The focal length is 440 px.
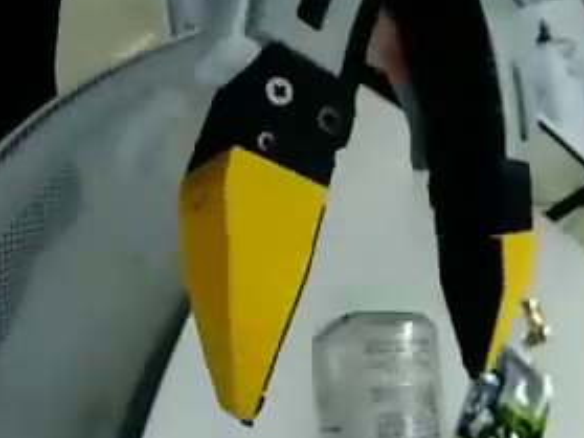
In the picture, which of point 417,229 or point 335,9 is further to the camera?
point 417,229

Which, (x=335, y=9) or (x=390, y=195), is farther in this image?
(x=390, y=195)

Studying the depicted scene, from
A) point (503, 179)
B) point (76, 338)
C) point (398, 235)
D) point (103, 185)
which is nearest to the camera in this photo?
point (503, 179)

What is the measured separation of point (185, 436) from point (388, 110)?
0.49 meters

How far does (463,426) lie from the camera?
0.37m

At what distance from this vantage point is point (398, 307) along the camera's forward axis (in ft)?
1.39

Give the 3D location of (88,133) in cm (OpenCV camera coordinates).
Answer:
(-11.9, -5.6, 23.7)

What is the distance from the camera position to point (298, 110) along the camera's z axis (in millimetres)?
88

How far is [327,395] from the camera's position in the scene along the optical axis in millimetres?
99

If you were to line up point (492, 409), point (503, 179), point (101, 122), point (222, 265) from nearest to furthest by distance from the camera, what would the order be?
point (222, 265), point (503, 179), point (101, 122), point (492, 409)

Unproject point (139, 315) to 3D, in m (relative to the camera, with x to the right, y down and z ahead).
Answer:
(-0.122, 0.067, 0.329)

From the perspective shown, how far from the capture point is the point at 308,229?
89 millimetres

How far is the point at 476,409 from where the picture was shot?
0.39m

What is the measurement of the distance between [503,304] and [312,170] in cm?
7.7

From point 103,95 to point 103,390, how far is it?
20.3 cm

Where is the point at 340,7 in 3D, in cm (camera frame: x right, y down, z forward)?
(0.8, -4.8, 9.1)

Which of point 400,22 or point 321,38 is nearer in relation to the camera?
point 321,38

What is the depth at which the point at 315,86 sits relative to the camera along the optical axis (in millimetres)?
90

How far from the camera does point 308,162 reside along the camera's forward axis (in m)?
0.09

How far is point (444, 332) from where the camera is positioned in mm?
431

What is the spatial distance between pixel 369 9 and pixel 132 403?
0.30 metres

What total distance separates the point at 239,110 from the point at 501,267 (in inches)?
3.55

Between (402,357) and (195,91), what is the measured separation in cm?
26.5
